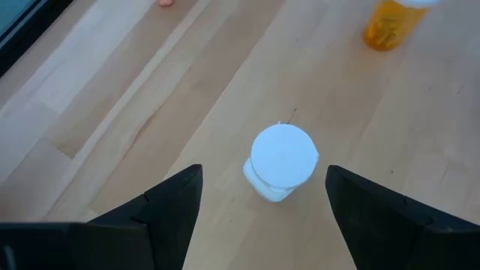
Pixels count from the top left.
<question>With pixel rows counted downward from the top edge, which has the smaller row number, the white cap at x=286, y=156 or the orange bottle at x=397, y=15? Answer in JSON.</question>
<answer>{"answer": "the orange bottle"}</answer>
<question>Going from the top of the image toward the bottom, which do you get to later: the white cap at x=286, y=156 or the orange bottle at x=397, y=15? Answer in JSON.</question>
<answer>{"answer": "the white cap"}</answer>
<question>Which border of the frame, right or left, lies furthest from the orange bottle at x=397, y=15? Answer in JSON.</question>
<answer>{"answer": "left"}</answer>
<question>Going sideways from the left border of the picture to the white cap at x=286, y=156, would the path cross the orange bottle at x=397, y=15's horizontal position? Answer in JSON.</question>
<answer>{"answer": "no"}</answer>
